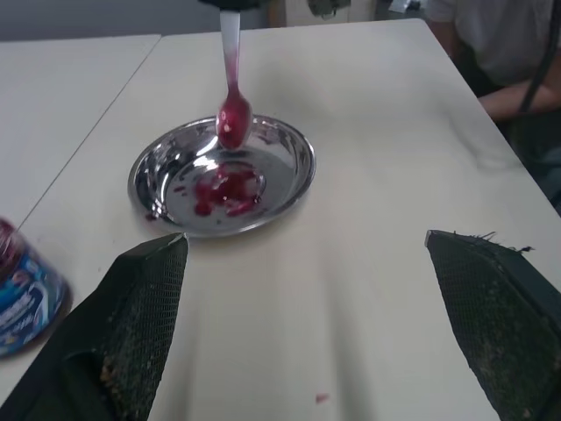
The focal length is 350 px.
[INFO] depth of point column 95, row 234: 252 mm.
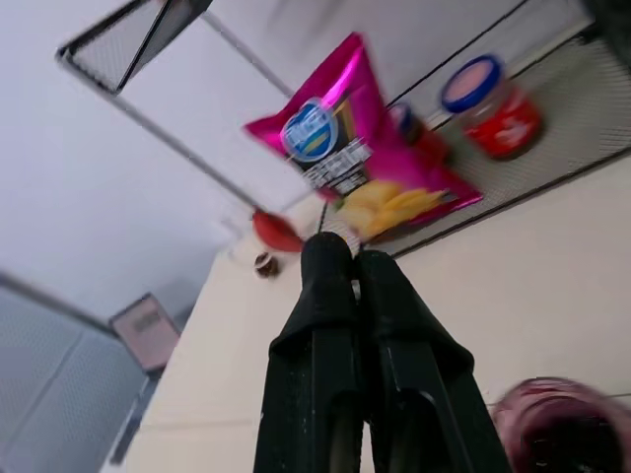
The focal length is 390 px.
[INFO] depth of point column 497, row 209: 336 mm.
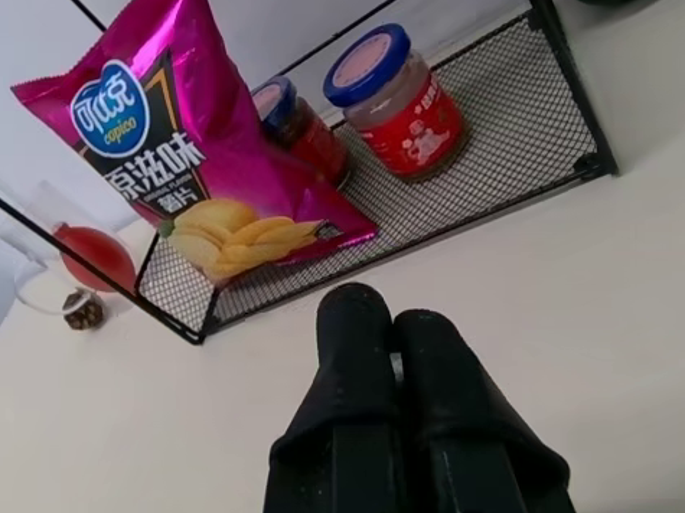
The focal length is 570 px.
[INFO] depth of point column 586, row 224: 270 mm.
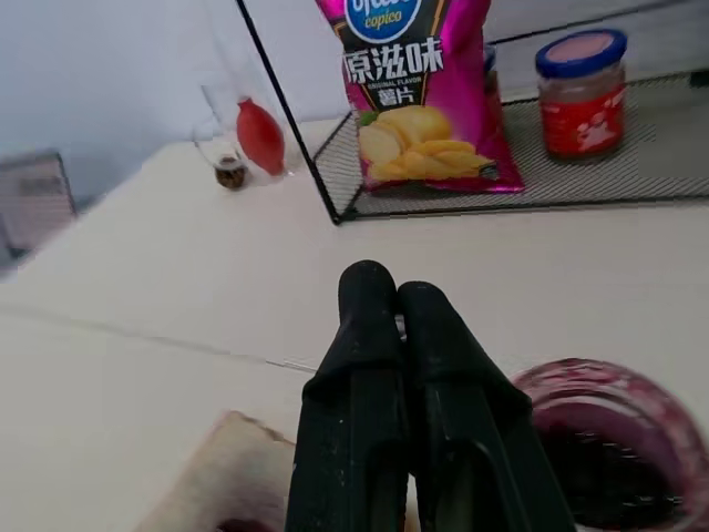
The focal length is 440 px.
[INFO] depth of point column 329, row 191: 443 mm.
